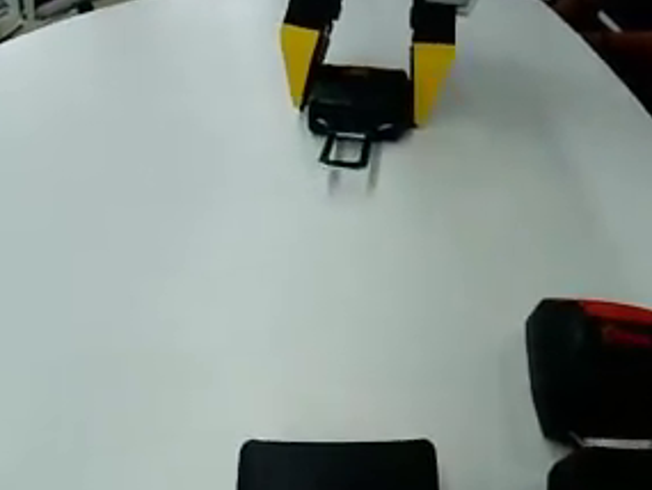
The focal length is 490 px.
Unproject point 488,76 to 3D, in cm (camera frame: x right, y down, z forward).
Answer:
(10.7, -12.0, 30.5)

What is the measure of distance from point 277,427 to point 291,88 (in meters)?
0.18

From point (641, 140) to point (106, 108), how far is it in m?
0.34

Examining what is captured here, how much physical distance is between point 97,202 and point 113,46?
0.24 m

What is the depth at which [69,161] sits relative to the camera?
0.25 m

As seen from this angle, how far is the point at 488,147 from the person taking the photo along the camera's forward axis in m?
0.24

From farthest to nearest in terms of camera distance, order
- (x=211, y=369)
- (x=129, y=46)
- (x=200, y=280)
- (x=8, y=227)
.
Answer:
1. (x=129, y=46)
2. (x=8, y=227)
3. (x=200, y=280)
4. (x=211, y=369)

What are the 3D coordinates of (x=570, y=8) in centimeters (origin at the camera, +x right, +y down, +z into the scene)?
(47.7, -52.2, 81.9)

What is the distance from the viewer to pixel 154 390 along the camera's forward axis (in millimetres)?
148

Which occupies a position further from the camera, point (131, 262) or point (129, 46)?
point (129, 46)

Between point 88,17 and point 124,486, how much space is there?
0.57 m

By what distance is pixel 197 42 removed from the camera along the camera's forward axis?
0.36 m

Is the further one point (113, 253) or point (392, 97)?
point (392, 97)

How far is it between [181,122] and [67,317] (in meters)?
0.14

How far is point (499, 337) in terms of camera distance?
0.16m

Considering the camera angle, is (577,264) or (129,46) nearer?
(577,264)

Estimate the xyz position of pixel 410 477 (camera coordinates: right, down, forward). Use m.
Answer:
(0.019, 0.051, 0.097)

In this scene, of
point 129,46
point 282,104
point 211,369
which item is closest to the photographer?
point 211,369

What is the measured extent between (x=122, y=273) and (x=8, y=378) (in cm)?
6.3

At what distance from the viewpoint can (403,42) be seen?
0.35 m

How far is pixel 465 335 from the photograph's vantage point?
161 mm

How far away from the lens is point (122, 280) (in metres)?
0.18

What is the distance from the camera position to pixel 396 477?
97 millimetres
